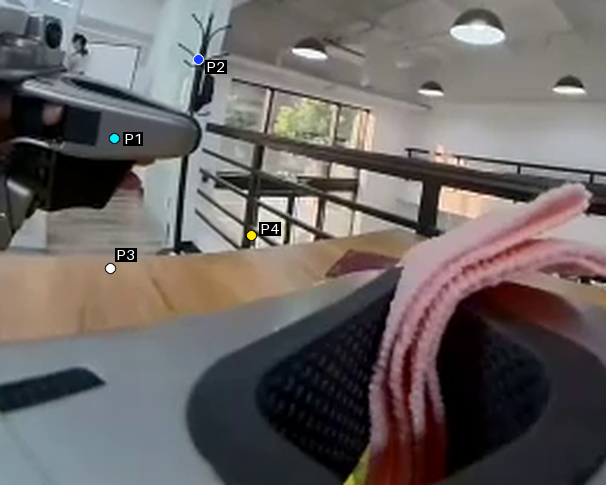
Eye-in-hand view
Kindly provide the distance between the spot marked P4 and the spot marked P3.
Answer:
166.6 centimetres
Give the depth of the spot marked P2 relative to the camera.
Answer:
219.5 centimetres
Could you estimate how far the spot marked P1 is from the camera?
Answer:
19.0 centimetres
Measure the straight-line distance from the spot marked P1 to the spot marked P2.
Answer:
237.7 centimetres
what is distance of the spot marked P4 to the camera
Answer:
231.4 centimetres
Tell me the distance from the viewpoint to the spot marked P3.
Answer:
65.1 centimetres
